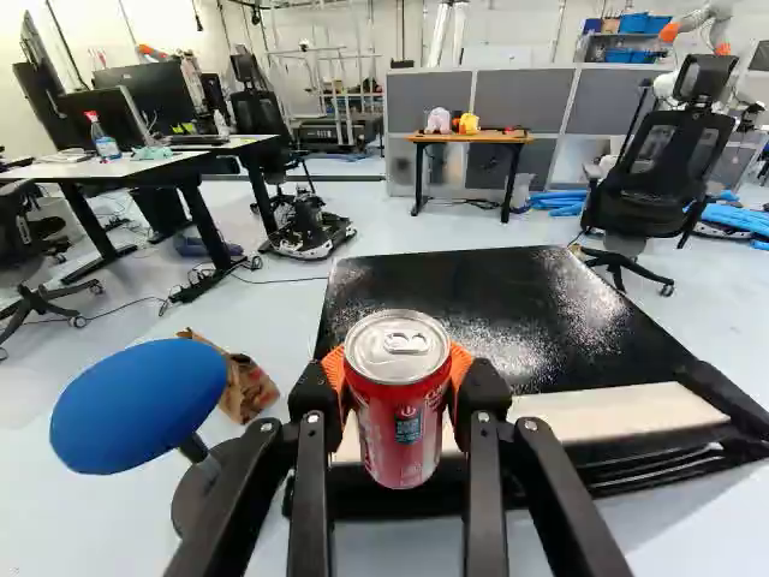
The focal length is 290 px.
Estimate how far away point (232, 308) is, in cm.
173.2
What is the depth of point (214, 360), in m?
0.644
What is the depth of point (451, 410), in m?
0.151
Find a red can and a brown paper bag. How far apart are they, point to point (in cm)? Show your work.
Red can: at (397, 349), depth ≈ 15.0 cm
Brown paper bag: at (252, 391), depth ≈ 107.9 cm
Gap in the image plane ≈ 62.5 cm
Depth gap = 107.9 - 15.0 = 92.9 cm
Total distance = √(gap in the image plane² + depth gap²) = √(62.5² + 92.9²) = 112.0 cm
